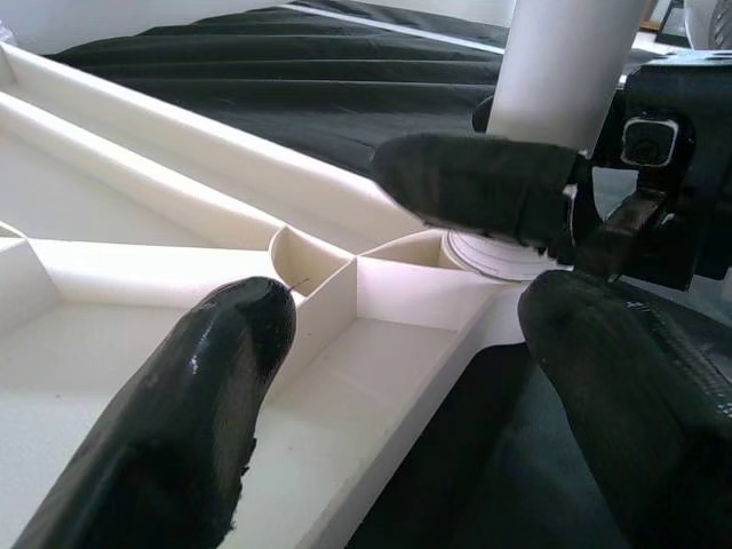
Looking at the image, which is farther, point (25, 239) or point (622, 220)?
point (25, 239)

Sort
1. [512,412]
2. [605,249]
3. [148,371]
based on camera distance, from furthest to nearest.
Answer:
[512,412]
[605,249]
[148,371]

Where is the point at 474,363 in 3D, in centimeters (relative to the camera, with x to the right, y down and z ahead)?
(4.0, 3.6, 18.3)

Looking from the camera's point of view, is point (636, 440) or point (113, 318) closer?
point (636, 440)

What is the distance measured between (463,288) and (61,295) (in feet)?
0.54

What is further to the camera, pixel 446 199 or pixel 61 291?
pixel 61 291

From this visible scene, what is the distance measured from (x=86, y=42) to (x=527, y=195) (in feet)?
2.28

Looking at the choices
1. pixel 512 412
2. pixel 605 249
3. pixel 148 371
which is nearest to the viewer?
pixel 148 371

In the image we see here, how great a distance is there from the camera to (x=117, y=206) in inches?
10.53

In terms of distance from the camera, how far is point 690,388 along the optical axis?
60 millimetres

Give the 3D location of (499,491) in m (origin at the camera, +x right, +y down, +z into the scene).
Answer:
(0.040, 0.069, 0.147)

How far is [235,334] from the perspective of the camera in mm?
72

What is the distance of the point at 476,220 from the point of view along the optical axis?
0.413ft

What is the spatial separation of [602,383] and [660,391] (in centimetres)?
1.2

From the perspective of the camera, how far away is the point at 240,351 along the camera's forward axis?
72 mm

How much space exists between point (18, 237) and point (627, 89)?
0.23 metres

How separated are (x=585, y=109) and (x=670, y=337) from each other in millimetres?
85

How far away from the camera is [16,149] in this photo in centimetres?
31.4

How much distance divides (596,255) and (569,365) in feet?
0.16

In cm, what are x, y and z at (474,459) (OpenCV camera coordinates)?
(3.4, 6.2, 15.4)

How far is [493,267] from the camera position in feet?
0.53

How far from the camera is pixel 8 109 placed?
0.31 metres

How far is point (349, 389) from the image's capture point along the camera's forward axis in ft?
0.54
